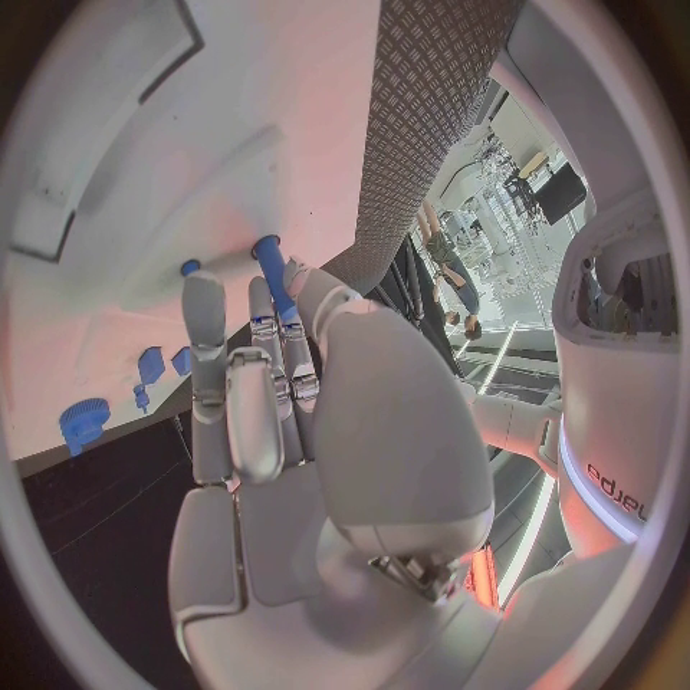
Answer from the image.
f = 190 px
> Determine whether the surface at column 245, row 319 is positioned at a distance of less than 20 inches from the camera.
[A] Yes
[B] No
A
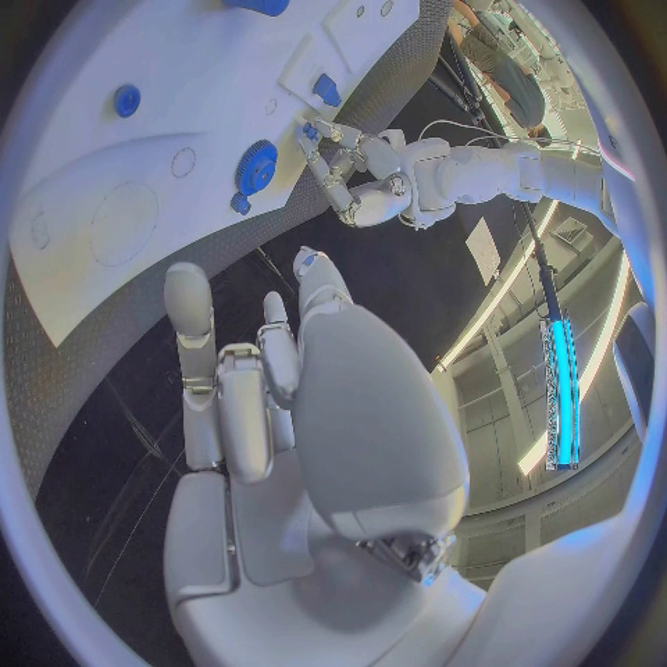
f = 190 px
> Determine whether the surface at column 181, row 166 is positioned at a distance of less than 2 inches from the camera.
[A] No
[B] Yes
A
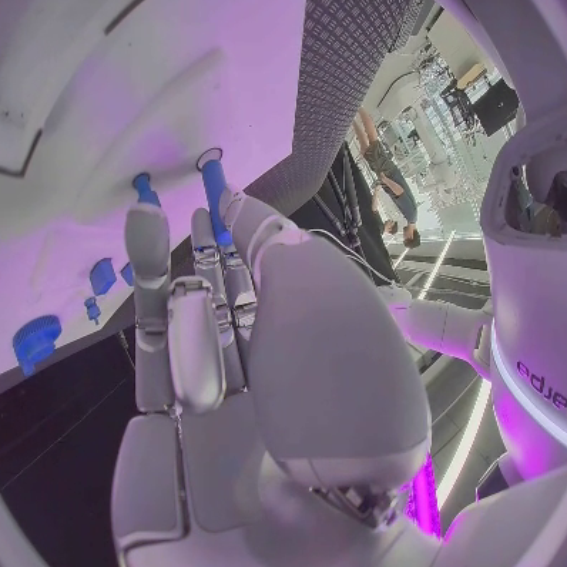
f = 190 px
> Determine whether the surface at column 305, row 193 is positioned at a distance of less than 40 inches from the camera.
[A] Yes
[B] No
A
